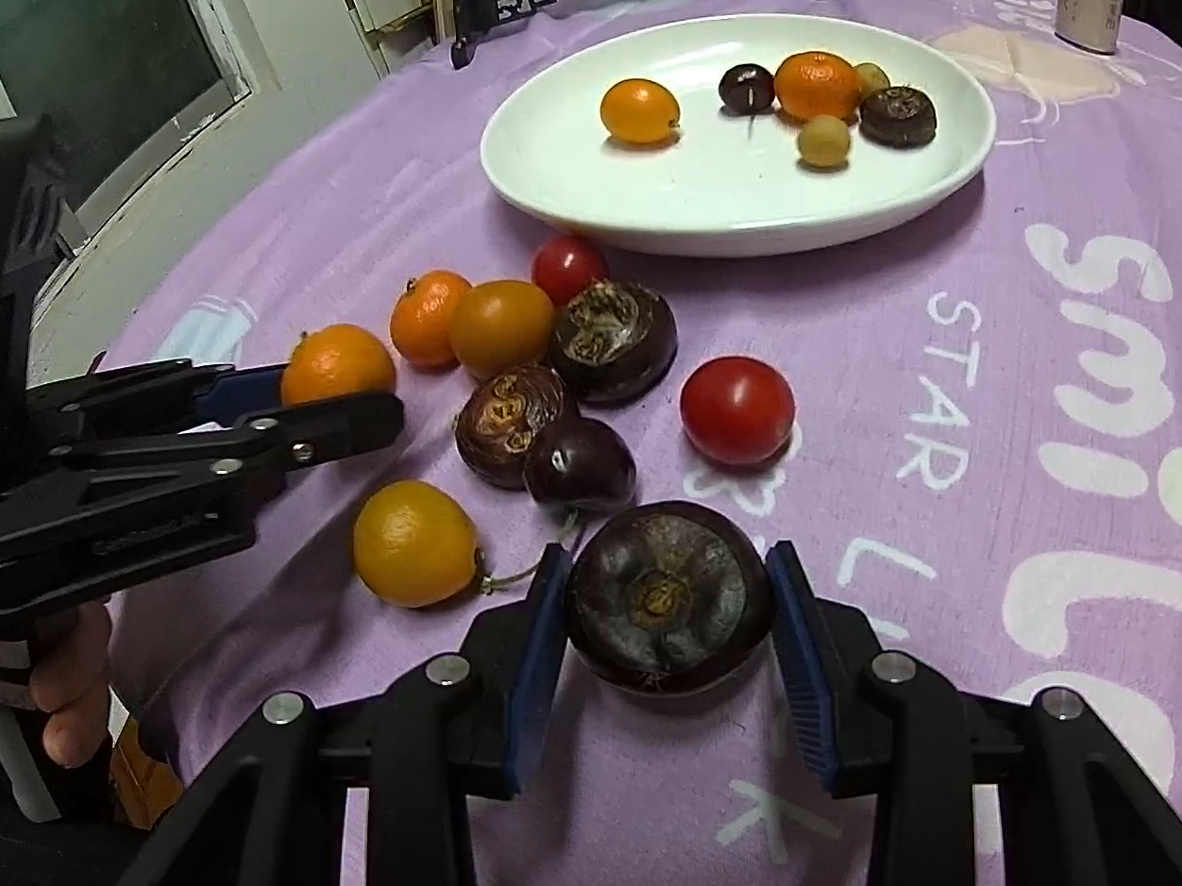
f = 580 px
- Pulled directly away from the camera, would the small red tomato seen at (736,403) lead the way ahead of the large orange mandarin seen at (815,83)?
= no
- Pulled directly away from the camera, would the small red tomato seen at (736,403) lead the way ahead of the large orange mandarin seen at (815,83)?
= no
